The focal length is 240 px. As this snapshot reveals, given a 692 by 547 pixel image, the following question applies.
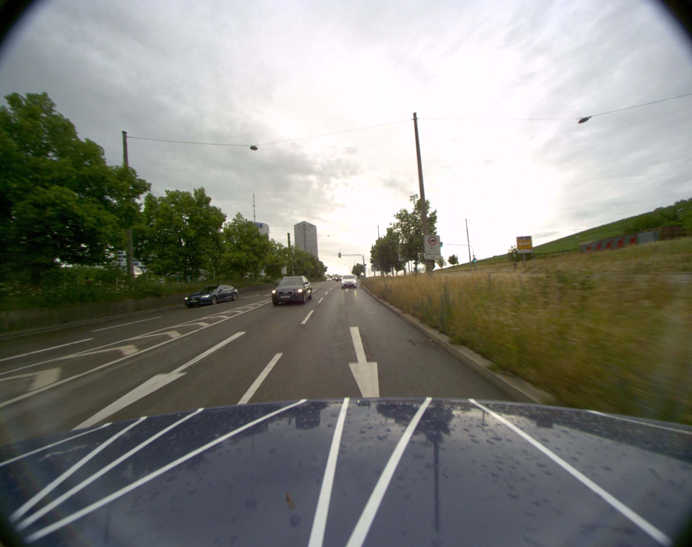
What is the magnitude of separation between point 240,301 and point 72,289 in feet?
29.0

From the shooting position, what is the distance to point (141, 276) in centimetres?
1609

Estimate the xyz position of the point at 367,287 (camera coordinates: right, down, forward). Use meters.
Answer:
(1.98, 1.12, 24.34)

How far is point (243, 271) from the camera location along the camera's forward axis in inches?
1116

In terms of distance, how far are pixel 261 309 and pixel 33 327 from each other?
9.11m

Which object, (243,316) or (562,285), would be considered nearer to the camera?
(562,285)

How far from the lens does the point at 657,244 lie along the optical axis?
2945 cm

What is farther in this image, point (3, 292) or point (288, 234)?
point (288, 234)

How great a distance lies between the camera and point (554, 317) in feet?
14.8

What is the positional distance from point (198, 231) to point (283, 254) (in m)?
20.9

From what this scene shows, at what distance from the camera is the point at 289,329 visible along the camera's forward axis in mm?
7759

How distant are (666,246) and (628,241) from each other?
1203 centimetres

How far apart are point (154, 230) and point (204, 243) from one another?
348 cm

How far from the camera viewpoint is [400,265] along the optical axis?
1526 inches

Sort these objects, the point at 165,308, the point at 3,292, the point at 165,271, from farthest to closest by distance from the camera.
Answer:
the point at 165,271, the point at 165,308, the point at 3,292

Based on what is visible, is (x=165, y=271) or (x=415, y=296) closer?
(x=415, y=296)

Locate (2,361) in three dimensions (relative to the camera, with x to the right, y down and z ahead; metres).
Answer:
(-8.60, 2.12, 6.05)

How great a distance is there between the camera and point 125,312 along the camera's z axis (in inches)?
563

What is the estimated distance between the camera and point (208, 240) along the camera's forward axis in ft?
70.7

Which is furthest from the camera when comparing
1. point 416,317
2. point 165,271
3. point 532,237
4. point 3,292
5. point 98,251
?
point 532,237

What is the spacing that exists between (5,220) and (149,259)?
33.1 feet

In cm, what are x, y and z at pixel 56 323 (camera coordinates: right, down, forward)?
(-1322, 213, 1107)

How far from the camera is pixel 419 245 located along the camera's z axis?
2117 centimetres
